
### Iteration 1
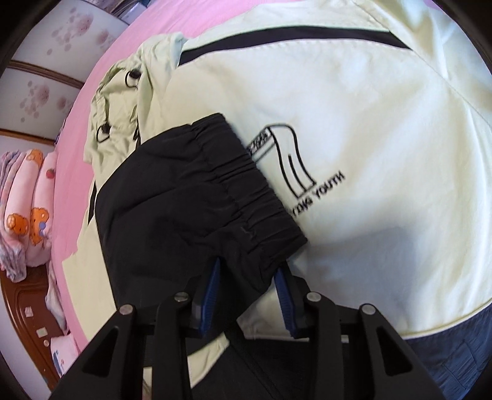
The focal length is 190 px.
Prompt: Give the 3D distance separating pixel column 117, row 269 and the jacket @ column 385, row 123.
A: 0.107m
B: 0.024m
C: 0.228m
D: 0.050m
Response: C

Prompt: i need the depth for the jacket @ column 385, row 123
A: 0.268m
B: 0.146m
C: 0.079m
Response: C


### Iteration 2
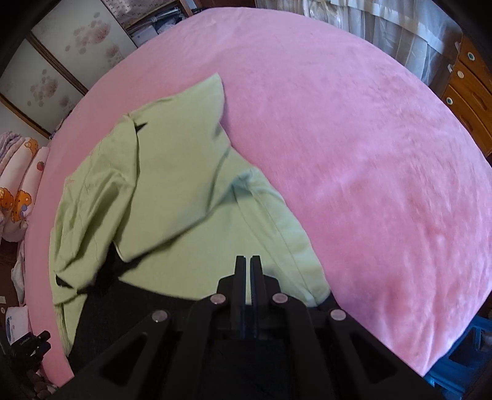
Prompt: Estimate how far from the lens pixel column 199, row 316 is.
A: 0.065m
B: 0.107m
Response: A


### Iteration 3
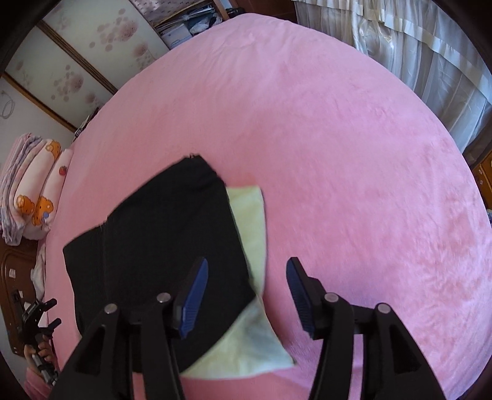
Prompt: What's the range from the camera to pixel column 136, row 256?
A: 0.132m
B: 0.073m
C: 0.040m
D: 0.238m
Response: D

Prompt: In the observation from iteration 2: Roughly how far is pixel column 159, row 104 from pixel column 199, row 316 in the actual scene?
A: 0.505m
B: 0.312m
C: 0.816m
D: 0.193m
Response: B

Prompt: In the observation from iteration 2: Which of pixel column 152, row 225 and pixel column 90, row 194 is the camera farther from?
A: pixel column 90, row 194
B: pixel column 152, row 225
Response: A


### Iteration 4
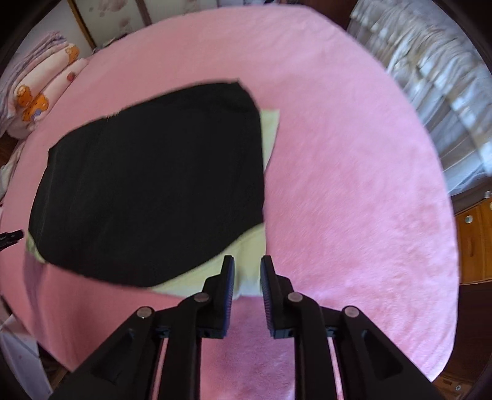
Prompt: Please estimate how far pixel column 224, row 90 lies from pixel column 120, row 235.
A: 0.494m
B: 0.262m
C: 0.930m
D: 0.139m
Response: B

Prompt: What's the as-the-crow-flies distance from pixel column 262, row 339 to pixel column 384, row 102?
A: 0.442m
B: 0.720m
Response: A

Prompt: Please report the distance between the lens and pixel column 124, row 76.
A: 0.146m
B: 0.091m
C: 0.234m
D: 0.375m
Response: D

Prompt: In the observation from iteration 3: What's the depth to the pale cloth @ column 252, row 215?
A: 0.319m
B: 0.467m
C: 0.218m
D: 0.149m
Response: C

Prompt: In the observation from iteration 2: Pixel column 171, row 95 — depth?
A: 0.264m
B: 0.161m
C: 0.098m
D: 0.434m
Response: A

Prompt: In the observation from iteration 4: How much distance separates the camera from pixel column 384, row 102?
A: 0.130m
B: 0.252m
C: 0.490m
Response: B

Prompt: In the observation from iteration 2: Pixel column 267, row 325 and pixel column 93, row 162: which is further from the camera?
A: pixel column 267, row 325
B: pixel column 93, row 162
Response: B

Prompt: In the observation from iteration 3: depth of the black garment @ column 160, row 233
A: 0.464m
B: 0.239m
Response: B

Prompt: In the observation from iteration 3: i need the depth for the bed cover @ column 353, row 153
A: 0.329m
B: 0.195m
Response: B

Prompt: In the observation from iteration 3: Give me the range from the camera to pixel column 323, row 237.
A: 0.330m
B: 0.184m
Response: B

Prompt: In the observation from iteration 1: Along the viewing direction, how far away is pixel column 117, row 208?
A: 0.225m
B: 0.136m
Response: B

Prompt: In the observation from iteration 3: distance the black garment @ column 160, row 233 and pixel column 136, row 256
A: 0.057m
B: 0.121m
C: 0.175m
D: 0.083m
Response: A

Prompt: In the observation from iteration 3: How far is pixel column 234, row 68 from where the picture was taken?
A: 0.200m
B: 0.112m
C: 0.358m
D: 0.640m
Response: C

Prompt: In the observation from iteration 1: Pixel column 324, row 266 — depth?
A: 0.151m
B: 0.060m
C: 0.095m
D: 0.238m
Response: C

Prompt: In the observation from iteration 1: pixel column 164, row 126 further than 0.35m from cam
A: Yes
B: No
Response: B

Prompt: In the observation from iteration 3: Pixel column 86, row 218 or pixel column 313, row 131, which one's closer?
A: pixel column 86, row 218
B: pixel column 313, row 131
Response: B

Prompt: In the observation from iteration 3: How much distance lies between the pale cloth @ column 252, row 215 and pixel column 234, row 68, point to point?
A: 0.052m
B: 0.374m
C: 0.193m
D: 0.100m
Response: B

